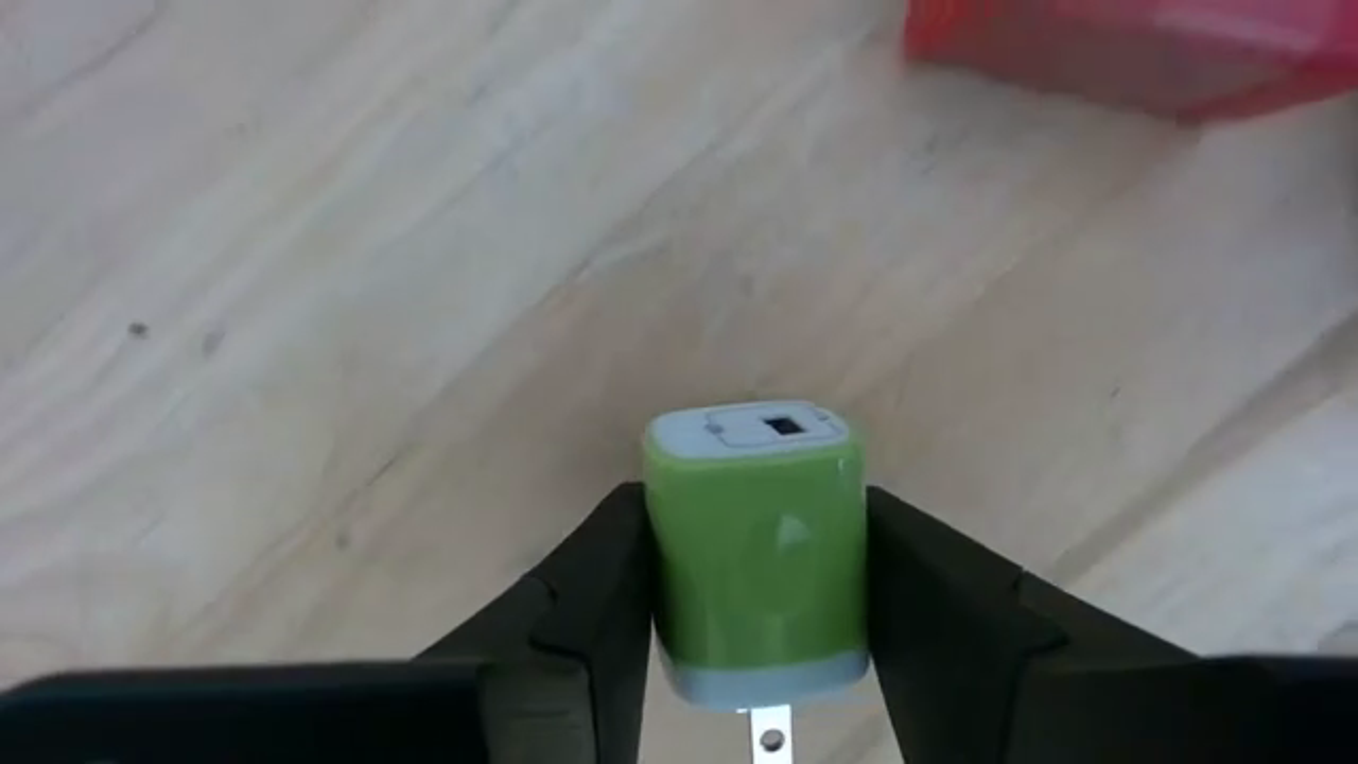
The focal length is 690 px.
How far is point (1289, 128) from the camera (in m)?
0.110
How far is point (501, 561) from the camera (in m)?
0.114
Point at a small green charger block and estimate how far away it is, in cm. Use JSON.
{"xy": [756, 506], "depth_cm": 8.4}
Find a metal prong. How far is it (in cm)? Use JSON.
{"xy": [771, 720], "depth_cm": 9.3}
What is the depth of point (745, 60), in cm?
10.4
